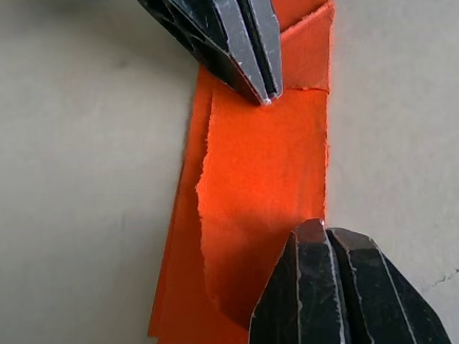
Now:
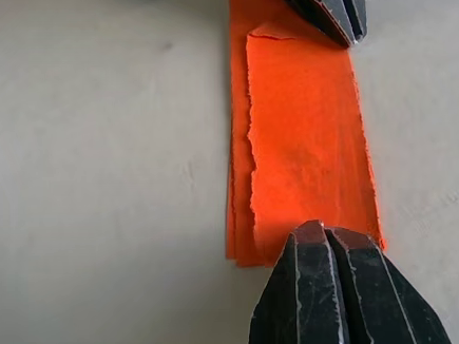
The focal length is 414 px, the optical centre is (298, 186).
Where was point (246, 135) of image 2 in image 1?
[194, 187]
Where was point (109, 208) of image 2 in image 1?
[20, 256]
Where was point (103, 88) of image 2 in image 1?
[39, 106]
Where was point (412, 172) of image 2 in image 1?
hidden
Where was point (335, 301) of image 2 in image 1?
on the gripper
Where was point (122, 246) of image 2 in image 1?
[29, 305]
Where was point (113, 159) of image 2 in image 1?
[35, 196]
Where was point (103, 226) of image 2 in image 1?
[10, 277]
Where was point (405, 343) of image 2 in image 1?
on the gripper
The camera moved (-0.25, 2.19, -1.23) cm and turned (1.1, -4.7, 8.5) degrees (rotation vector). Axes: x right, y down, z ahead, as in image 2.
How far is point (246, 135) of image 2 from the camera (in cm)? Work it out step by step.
Match in image 1: (194, 187)
Lens distortion: small
Corrected for the turn = (194, 187) rotated by (-1.1, 4.7, -8.5) degrees = (231, 207)
Parallax in y = 207 - 135 = 72 px
Pixels from centre = 207 - 186 = 21 px
Depth = (focal length * move down - pixels from centre * move ahead) / parallax = (414 * 2.19 - 21 * (-1.23)) / 72 = (906.66 - (-25.83)) / 72 = 932.49 / 72 = 13.0 cm
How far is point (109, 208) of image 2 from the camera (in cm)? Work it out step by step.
Match in image 1: (20, 256)
Lens distortion: too large to triangulate
Estimated depth ~ 11.6 cm
